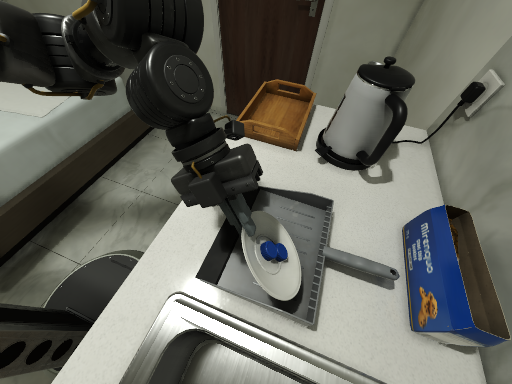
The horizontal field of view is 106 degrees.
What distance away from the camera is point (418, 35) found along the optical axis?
1.045 m

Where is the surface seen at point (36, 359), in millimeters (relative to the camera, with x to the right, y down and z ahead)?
(-660, 504, 587)

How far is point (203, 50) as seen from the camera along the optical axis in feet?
5.861

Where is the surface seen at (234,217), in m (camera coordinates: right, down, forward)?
(-0.032, 0.038, 0.290)

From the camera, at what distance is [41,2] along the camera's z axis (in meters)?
1.988

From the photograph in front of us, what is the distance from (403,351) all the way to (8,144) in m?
1.884

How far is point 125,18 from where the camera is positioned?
0.167 meters

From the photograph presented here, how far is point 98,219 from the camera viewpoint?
4.621 ft

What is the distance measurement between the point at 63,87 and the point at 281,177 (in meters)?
0.446

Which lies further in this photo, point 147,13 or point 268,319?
point 268,319

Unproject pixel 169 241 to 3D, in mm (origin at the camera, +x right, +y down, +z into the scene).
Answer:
(-182, 104, 410)

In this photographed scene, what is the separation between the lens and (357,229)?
1.462 ft

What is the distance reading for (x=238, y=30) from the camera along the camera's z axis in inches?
61.99

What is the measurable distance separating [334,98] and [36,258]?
2.463 m

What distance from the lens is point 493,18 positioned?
1.795 ft

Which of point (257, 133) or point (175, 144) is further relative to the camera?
point (257, 133)

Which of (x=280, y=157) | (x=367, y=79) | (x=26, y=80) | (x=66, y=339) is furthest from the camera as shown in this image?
(x=66, y=339)

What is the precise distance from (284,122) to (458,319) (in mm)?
590

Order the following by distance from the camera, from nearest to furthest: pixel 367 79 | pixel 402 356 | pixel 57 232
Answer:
pixel 402 356
pixel 367 79
pixel 57 232

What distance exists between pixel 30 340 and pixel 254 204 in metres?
0.752

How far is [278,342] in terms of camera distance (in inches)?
12.49

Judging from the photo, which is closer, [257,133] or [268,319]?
[268,319]

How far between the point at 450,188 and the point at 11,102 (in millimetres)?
2338
